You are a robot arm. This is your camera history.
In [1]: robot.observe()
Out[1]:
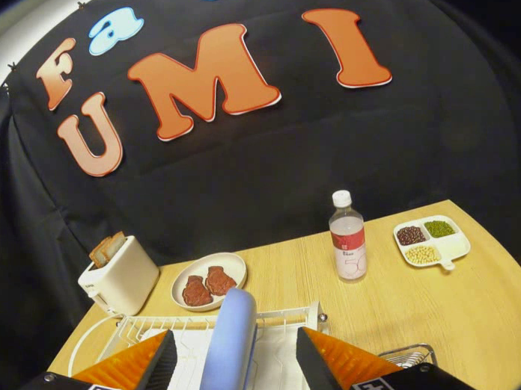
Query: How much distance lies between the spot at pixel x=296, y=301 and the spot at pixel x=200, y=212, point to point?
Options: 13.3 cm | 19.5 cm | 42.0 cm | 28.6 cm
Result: 42.0 cm
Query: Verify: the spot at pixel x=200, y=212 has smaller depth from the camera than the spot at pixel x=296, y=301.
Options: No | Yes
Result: No
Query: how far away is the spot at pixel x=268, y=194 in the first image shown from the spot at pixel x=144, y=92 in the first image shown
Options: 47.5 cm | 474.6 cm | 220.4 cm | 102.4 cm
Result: 47.5 cm
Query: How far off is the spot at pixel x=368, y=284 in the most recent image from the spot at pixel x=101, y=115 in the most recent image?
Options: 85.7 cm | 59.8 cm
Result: 85.7 cm
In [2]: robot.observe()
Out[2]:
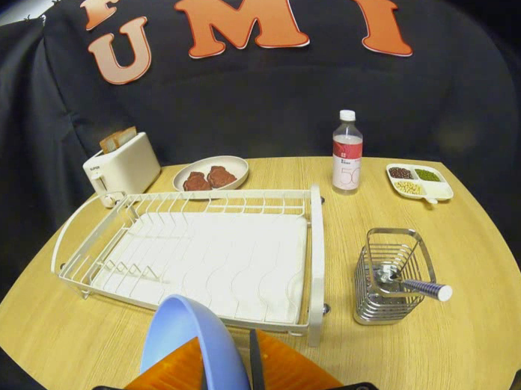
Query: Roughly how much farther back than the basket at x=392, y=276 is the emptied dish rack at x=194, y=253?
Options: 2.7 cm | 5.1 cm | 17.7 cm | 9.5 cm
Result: 9.5 cm
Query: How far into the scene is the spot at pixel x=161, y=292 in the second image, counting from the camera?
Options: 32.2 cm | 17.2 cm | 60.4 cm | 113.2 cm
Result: 32.2 cm
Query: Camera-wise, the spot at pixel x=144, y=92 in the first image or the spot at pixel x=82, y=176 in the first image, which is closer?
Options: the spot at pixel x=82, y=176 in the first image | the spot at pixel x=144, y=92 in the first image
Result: the spot at pixel x=144, y=92 in the first image
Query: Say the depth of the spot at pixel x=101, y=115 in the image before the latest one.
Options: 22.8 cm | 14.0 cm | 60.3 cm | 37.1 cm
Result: 60.3 cm
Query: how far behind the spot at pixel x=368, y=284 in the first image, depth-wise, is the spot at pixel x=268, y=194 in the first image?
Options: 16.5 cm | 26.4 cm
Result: 26.4 cm
